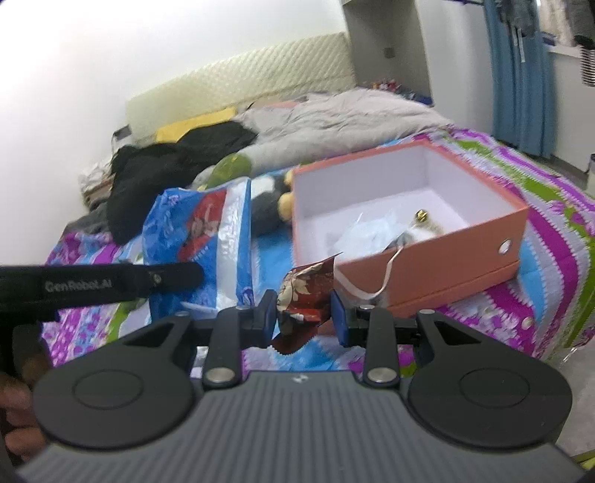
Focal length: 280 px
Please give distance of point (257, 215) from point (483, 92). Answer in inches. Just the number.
90.9

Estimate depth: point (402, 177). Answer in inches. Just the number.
23.2

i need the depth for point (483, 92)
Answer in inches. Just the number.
68.5

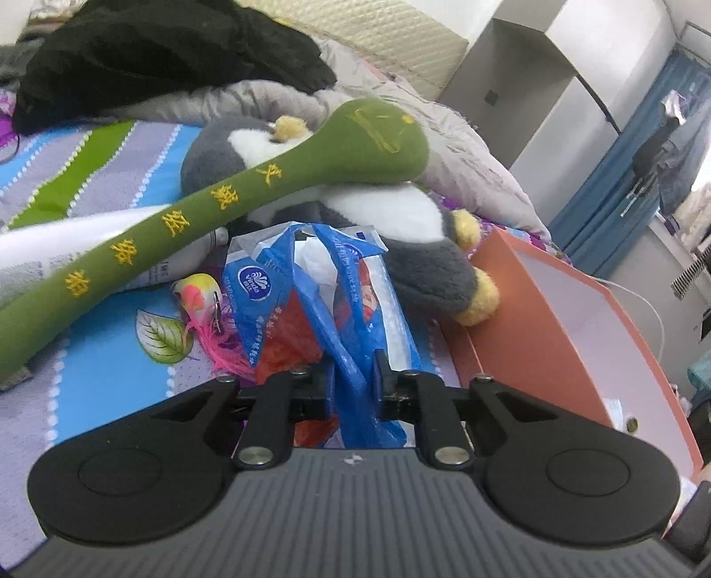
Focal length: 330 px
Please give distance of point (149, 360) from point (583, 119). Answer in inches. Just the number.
90.9

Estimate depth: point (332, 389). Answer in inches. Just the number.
4.0

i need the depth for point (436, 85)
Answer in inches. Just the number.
66.1

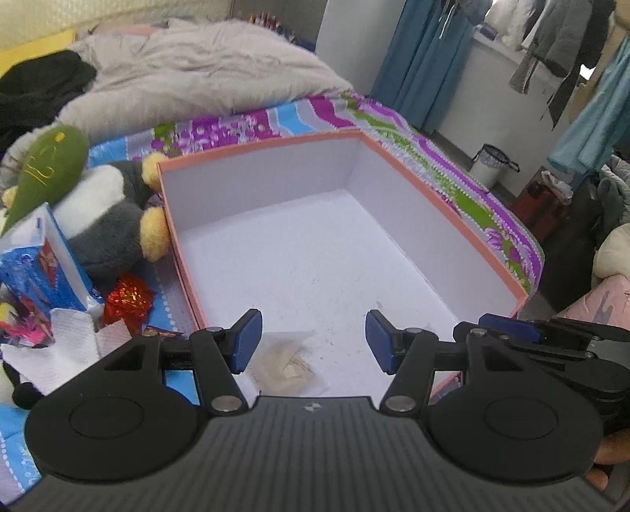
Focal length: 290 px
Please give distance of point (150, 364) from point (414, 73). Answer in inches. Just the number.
93.9

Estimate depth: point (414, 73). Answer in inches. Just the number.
73.3

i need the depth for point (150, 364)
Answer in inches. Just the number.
2.7

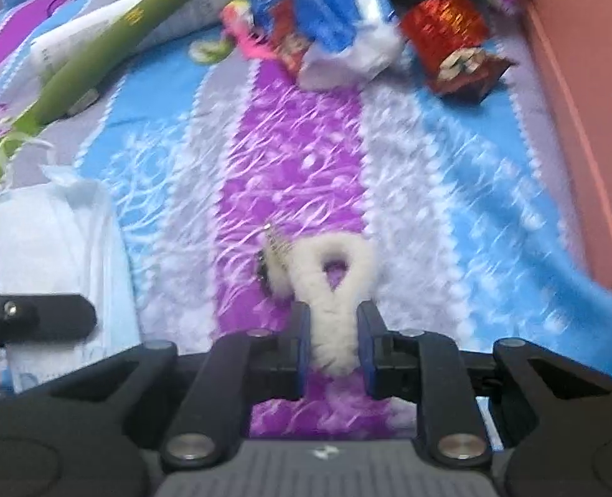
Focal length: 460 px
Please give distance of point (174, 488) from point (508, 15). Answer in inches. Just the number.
16.9

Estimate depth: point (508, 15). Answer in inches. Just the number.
13.7

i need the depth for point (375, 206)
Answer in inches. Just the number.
9.1

